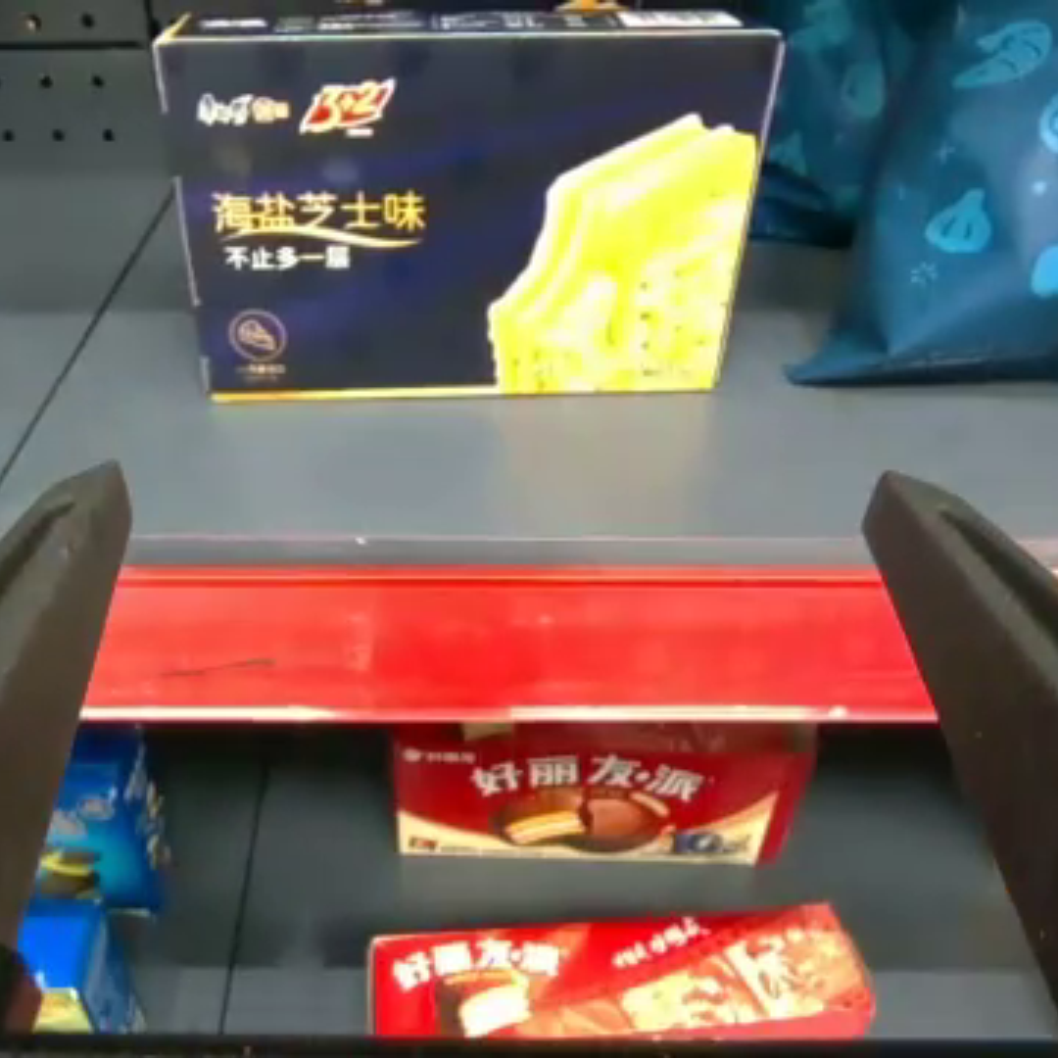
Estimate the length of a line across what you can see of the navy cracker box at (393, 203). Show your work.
Real size ~ 15.7 cm
Edge pixels: (180, 208), (750, 197)
Size in pixels = sqrt((750 - 180)**2 + (208 - 197)**2) = 570 px
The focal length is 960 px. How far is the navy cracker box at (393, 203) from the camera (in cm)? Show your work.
Depth = focal length * real size / size in pixels = 960 * 15.7 / 570 = 26.4 cm
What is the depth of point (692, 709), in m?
0.258
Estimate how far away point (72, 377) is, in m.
0.317
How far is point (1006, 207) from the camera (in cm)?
26.7
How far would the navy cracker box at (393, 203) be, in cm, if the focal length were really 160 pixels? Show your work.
Depth = focal length * real size / size in pixels = 160 * 15.7 / 570 = 4.4 cm
